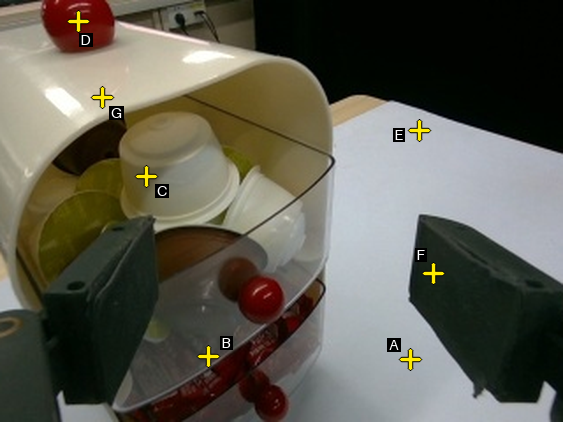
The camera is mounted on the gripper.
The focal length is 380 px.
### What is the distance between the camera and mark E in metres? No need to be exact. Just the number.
0.53

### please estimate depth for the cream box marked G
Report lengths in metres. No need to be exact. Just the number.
0.11

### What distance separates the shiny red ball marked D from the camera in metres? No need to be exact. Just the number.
0.13

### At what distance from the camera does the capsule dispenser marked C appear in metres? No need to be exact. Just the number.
0.14

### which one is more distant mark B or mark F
mark B

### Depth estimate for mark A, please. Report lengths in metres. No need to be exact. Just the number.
0.27

